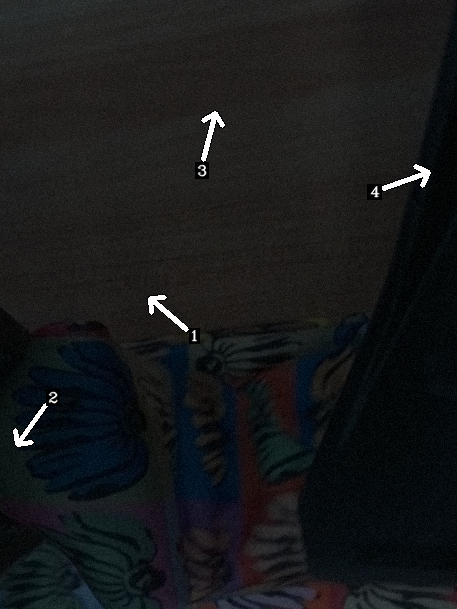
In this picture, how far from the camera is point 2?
It's 11.8 cm away.
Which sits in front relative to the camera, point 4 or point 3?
point 4
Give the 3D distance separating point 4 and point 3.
Roughly 7.4 cm in a straight line.
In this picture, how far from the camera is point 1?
The camera is 16.6 cm from point 1.
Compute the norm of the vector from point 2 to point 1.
I'd say 5.4 cm.
